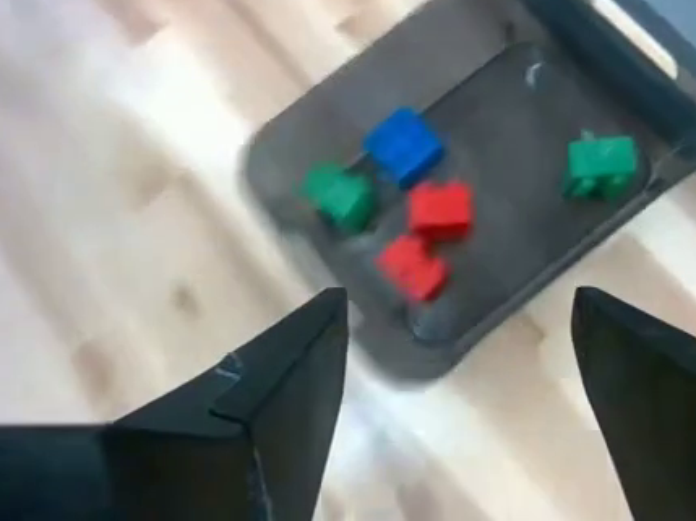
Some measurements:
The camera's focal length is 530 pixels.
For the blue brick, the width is 1.3 in.
